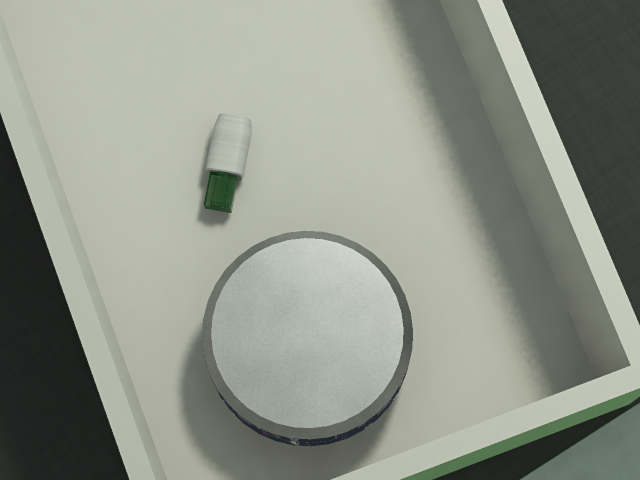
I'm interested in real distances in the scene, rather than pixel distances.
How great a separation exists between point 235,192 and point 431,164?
85mm

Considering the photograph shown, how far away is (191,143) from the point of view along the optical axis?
0.756 m

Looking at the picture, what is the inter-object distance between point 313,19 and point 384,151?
0.067 m

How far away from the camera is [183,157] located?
754 millimetres

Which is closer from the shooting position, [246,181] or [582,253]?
[582,253]

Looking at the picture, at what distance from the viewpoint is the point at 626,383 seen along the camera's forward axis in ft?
2.165

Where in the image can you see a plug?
(226,160)

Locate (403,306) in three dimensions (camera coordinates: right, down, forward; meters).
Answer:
(0.034, 0.027, 0.706)

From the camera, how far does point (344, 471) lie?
2.378 ft

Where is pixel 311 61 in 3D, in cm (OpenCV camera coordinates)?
(-0.4, -7.8, 76.3)

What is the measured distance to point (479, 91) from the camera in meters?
0.756

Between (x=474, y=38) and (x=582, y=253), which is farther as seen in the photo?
(x=474, y=38)

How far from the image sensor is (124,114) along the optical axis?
758 mm

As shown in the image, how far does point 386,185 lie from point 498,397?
0.102m

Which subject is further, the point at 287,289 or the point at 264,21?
the point at 264,21

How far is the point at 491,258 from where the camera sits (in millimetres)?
744

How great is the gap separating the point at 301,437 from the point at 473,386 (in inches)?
3.22

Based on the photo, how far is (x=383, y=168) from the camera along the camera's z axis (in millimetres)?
753
